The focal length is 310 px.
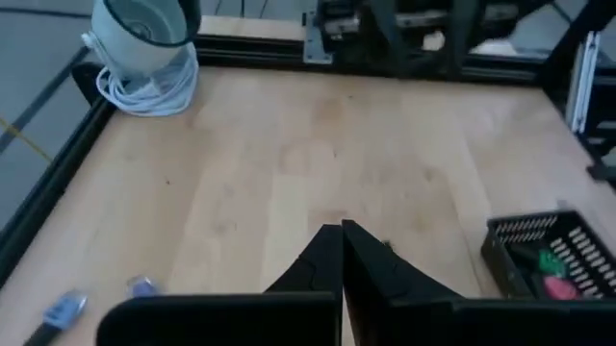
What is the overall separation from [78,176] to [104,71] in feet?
0.56

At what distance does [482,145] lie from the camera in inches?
18.21

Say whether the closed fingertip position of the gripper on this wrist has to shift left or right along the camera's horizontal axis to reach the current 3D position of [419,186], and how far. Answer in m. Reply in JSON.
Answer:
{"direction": "right", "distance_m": 0.132}

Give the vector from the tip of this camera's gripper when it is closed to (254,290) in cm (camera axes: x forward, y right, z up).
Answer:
(20.6, -6.7, -9.6)

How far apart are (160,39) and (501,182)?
19.14 inches

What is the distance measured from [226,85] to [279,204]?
0.837 ft

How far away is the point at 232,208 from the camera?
375 mm

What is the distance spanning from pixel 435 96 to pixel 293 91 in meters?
0.24

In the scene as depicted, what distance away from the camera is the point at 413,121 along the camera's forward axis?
0.49 meters

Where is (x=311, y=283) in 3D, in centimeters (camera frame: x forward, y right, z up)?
(6.3, 0.0, -2.2)

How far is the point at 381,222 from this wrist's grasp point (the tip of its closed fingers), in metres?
0.28

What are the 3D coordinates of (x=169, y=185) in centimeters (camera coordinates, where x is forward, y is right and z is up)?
(39.0, -17.6, -1.1)

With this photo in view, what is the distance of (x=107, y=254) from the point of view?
33.1 cm

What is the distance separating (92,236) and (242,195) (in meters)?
0.17

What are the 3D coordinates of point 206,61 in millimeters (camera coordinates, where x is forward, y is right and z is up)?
(549, -184, 204)

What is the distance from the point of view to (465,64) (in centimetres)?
56.7

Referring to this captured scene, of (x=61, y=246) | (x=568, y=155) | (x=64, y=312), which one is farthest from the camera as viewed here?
(x=568, y=155)

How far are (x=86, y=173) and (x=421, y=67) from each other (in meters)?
0.55

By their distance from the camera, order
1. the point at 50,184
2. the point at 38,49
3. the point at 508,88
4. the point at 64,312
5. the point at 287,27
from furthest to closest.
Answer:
the point at 38,49
the point at 287,27
the point at 508,88
the point at 50,184
the point at 64,312

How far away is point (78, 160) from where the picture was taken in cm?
40.2

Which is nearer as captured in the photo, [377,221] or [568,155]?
[377,221]

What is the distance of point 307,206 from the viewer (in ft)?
1.25

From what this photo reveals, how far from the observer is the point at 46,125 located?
5.360ft

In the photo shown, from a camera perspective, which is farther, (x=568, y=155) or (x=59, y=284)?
(x=568, y=155)

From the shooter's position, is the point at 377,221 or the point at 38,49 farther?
the point at 38,49

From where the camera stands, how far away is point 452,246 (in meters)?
0.36

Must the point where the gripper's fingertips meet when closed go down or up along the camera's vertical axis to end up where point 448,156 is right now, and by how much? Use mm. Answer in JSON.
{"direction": "up", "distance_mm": 49}
